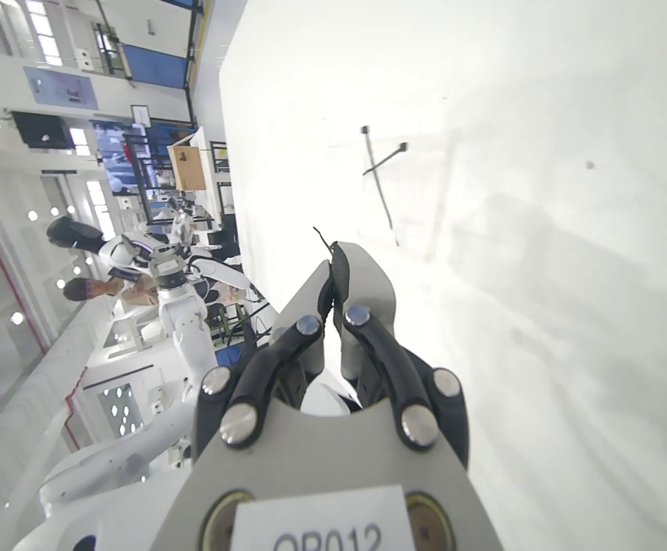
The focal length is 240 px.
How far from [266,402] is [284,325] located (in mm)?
28

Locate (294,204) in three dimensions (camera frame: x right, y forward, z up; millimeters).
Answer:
(-95, 396, 91)

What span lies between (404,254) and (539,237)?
0.334ft

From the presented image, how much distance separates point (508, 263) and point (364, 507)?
14.2cm

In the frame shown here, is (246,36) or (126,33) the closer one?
(246,36)

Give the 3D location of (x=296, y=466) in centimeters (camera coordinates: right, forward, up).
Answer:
(-1.2, 5.1, -4.6)

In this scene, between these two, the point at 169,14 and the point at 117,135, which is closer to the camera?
the point at 169,14

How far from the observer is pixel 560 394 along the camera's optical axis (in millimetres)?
128

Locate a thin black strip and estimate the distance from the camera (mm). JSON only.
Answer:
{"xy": [323, 240], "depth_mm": 337}

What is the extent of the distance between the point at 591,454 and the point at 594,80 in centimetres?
18.2

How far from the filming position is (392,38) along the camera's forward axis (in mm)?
180

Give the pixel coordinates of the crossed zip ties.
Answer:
[374, 166]

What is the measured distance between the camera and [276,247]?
510 millimetres

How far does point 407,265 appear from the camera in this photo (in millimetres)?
212

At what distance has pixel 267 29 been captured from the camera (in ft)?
1.086

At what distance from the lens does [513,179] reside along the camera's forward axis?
133 mm

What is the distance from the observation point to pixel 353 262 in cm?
11.0

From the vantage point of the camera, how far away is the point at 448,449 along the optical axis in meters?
0.054

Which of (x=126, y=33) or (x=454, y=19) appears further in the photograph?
(x=126, y=33)
